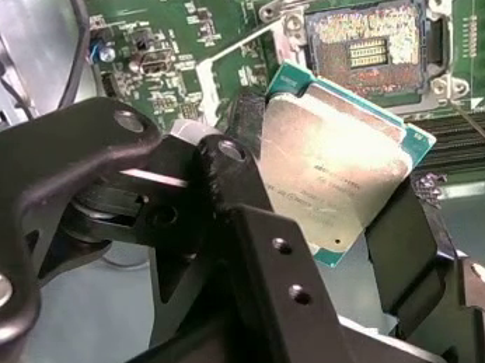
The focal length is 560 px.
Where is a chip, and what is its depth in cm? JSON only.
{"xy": [334, 173], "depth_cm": 14.8}
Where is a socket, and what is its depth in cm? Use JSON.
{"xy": [369, 46], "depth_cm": 28.3}
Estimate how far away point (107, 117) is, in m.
0.106
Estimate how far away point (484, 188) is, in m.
0.331
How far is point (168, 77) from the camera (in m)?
0.298
